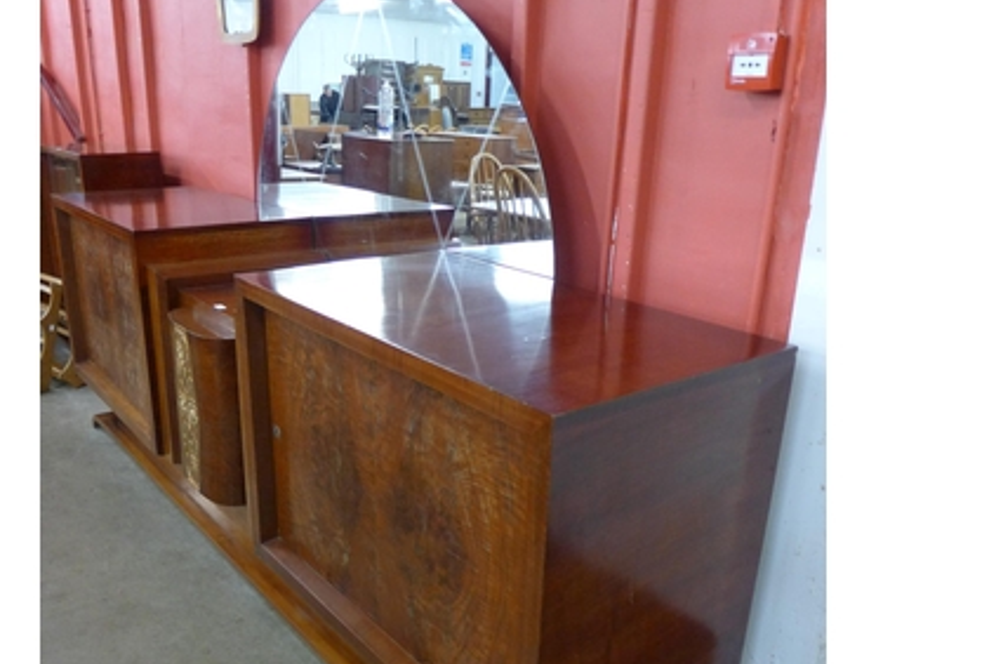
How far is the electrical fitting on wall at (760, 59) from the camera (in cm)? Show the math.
Edge pixels: (726, 63), (785, 63)
True size ~ 9.2 cm
Apparent size = 785 - 726 = 59 px
Focal length ~ 820 px
Distance from the camera = focal length * true size / apparent size = 820 * 9.2 / 59 = 127.9 cm
